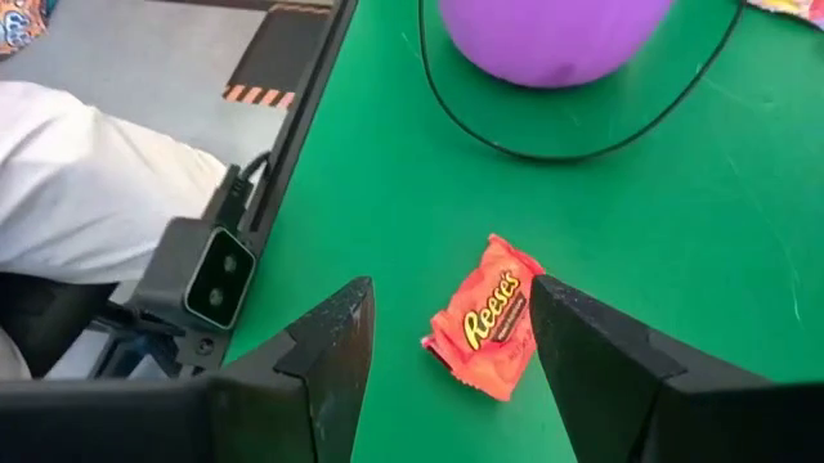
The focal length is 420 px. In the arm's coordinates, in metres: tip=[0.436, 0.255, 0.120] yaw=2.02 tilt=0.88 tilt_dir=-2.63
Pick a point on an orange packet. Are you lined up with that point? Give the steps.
Orange packet: pixel (482, 341)
Spot straight below the gripper: (447, 372)
Offset right in the image ≈ 0.017 m
Offset up in the image ≈ 0.015 m
Image right, in the arm's axes = (cos(yaw), sin(yaw)) = (cos(2.02), sin(2.02)) = (-0.434, 0.901)
Image up, in the arm's axes = (-sin(yaw), cos(yaw)) = (-0.901, -0.434)
Move = offset right * image right + offset up * image up = 0.017 * (-0.434, 0.901) + 0.015 * (-0.901, -0.434) = (-0.021, 0.009) m
New position = tip + move = (0.436, 0.255) + (-0.021, 0.009) = (0.415, 0.264) m
Distance to move = sqrt((-0.021)^2 + 0.009^2) = 0.023 m
Lined up (within 0.02 m)? 0.023 >= 0.02, so no
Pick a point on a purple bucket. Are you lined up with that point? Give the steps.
Purple bucket: pixel (545, 44)
Spot straight below the gripper: (447, 372)
Offset right in the image ≈ 0.064 m
Offset up in the image ≈ 0.178 m
Image right, in the arm's axes = (cos(yaw), sin(yaw)) = (cos(2.02), sin(2.02)) = (-0.434, 0.901)
Image up, in the arm's axes = (-sin(yaw), cos(yaw)) = (-0.901, -0.434)
Move = offset right * image right + offset up * image up = 0.064 * (-0.434, 0.901) + 0.178 * (-0.901, -0.434) = (-0.188, -0.020) m
New position = tip + move = (0.436, 0.255) + (-0.188, -0.020) = (0.248, 0.235) m
Distance to move = sqrt((-0.188)^2 + (-0.020)^2) = 0.189 m
Lined up (within 0.02 m)? 0.189 >= 0.02, so no
